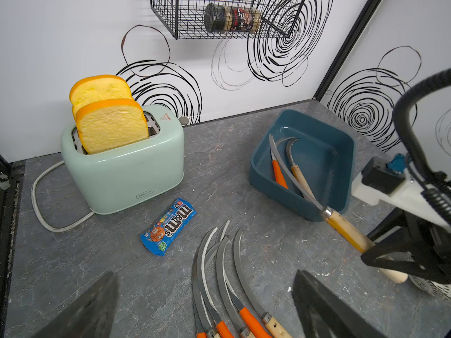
(1) What distance is the orange-handled sickle at [253, 324] from the camera at, in centimeters?
Solution: Approx. 32.8 centimetres
(2) What distance is the toaster at [121, 176] from the camera at, in centimeters?
Solution: Approx. 35.3 centimetres
(3) The orange-handled sickle at [253, 324] sits on which side of the fingers, left or right?
Solution: Right
(4) Is the toaster at [121, 176] left or right of the robot hand?
Solution: Left
(5) Which one, up or down in the camera frame, makes the tool point straight at the orange-handled sickle at [253, 324]?
Solution: Down
